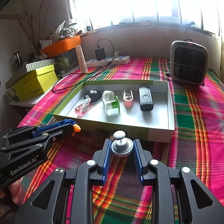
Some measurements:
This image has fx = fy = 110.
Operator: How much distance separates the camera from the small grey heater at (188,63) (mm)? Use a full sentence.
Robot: In this image, the depth of the small grey heater at (188,63) is roughly 214 mm.
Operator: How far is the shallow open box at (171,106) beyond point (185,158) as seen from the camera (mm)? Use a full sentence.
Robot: Compared with point (185,158), the shallow open box at (171,106) is farther from the lens by 45 mm.
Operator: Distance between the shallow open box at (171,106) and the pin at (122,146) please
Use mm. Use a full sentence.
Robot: Measured point to point, the shallow open box at (171,106) and the pin at (122,146) are 121 mm apart.
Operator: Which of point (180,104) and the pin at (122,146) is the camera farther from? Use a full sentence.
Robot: In this photo, of point (180,104) and the pin at (122,146), the more distant one is point (180,104).
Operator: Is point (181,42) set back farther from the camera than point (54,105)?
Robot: No.
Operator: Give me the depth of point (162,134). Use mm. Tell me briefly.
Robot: Along the camera's viewing axis, point (162,134) is 140 mm out.
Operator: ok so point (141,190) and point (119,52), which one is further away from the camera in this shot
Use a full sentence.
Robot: Measured from the camera, the farther of point (141,190) and point (119,52) is point (119,52).
